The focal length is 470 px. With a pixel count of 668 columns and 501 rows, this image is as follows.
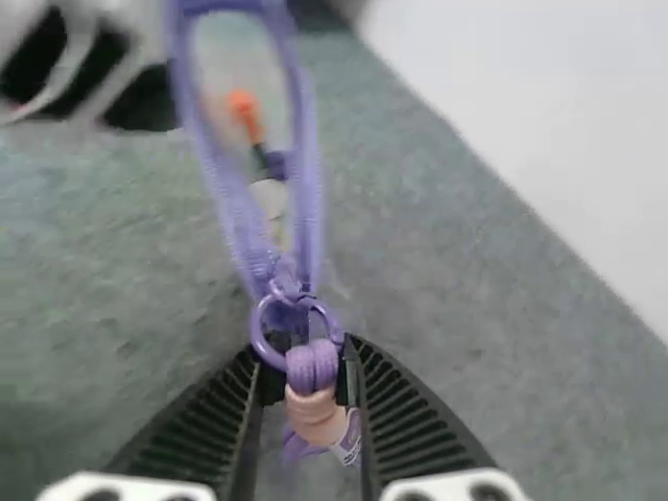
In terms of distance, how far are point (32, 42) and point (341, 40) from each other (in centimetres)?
45.7

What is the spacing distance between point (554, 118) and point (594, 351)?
0.21 meters

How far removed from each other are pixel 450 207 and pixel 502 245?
61 millimetres

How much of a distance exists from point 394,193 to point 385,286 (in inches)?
4.09

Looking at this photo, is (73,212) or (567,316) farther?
(567,316)

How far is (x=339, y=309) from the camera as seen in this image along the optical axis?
349mm

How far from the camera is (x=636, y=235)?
0.43 meters

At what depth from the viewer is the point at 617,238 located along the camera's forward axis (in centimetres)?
44.2

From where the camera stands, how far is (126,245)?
325mm

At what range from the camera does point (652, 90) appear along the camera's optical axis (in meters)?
0.38

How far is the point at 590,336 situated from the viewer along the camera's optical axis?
0.41 meters

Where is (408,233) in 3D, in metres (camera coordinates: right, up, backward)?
(0.057, 0.016, -0.415)

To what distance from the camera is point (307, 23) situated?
1.829 ft

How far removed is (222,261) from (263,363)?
0.24 metres

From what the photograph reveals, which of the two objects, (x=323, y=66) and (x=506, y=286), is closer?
(x=506, y=286)

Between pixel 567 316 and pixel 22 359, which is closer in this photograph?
pixel 22 359

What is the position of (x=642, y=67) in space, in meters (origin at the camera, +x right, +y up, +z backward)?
(0.237, 0.146, -0.374)

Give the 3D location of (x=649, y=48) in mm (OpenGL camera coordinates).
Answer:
(237, 157, -364)

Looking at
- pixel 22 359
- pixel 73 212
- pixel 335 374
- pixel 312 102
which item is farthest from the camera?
pixel 312 102

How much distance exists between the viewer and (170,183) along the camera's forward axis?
14.36 inches

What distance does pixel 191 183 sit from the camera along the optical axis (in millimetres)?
371

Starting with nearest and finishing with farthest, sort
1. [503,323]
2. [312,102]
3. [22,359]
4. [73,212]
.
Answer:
[22,359] < [73,212] < [503,323] < [312,102]

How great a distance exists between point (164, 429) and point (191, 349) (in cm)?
22.6
